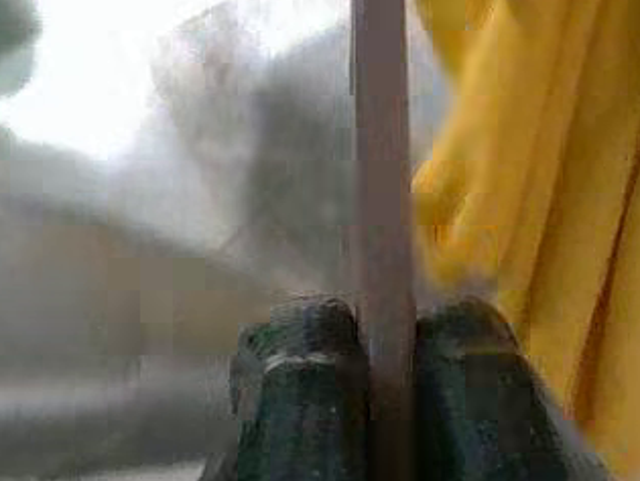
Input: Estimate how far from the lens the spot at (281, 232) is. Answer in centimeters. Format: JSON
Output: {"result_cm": 96.3}
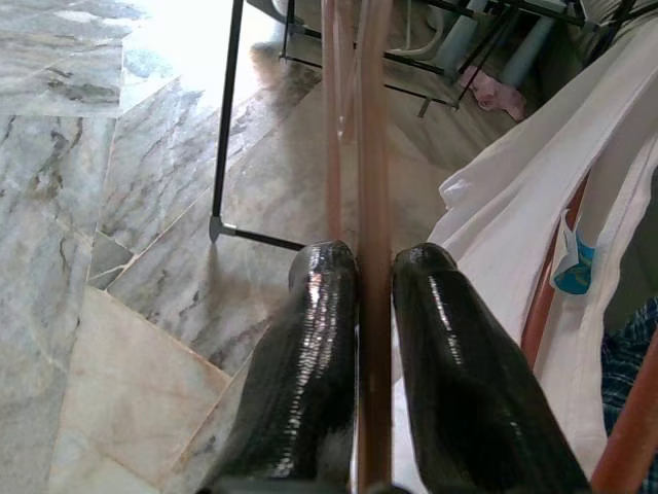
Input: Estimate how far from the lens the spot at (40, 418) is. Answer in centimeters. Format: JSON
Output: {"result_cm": 70.1}
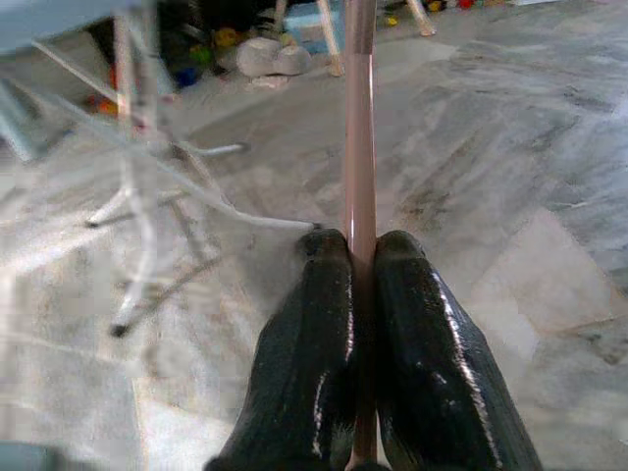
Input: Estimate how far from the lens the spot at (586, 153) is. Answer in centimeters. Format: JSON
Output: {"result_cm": 115.4}
